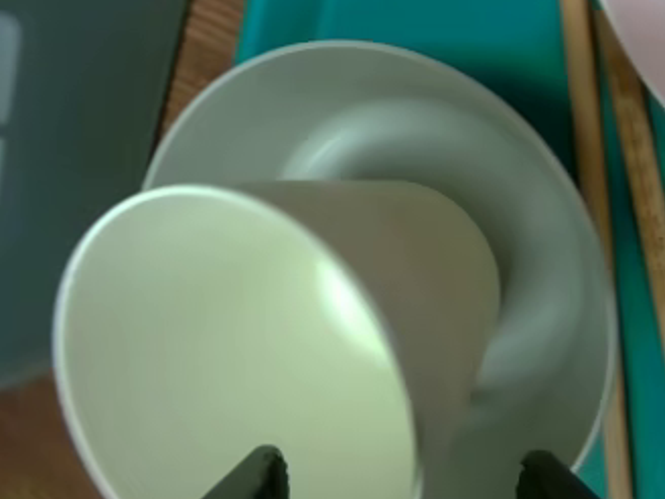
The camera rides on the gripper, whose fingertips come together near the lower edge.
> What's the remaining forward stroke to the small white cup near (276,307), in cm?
6
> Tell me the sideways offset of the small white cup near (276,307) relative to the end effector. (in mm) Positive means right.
-29
